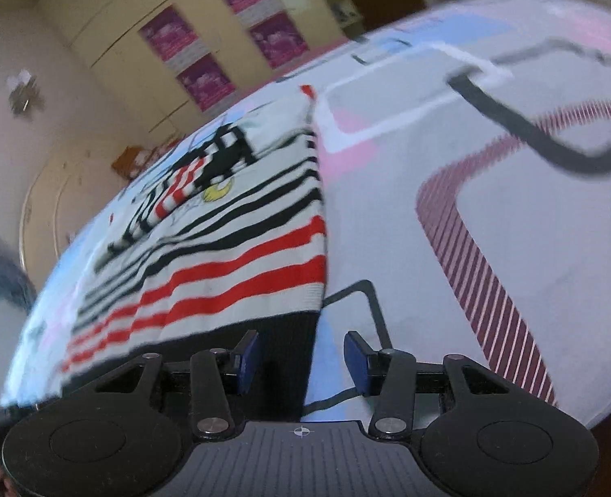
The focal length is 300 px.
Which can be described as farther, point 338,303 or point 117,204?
point 117,204

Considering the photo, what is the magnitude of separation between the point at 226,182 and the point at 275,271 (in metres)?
0.210

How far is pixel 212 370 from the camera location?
7.9 cm

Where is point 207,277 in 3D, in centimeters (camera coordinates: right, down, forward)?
(-8.7, 2.6, 26.1)

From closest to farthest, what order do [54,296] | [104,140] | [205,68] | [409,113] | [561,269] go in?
[561,269], [409,113], [54,296], [104,140], [205,68]

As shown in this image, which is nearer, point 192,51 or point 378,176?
point 378,176

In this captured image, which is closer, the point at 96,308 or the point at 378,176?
the point at 378,176

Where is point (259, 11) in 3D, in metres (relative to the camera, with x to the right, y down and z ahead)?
(-0.391, -2.042, 1.991)

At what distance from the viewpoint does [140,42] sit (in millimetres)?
1918

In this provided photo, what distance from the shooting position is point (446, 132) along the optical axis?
23.3 centimetres

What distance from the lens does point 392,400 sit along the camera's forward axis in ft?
0.212

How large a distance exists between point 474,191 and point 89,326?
0.495 meters

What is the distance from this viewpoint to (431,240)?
17.6 cm

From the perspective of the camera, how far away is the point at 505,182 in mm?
169

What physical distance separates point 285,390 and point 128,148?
2.534 meters

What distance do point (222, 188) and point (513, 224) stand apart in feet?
1.090

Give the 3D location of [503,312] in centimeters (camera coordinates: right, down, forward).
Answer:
(10.0, 3.1, 12.7)

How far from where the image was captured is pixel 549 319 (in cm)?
11.0

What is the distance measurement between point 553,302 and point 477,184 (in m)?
0.099

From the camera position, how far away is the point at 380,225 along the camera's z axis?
20.5cm

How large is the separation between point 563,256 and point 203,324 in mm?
252

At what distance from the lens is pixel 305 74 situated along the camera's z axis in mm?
597

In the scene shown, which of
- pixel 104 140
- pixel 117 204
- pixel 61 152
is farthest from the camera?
pixel 104 140
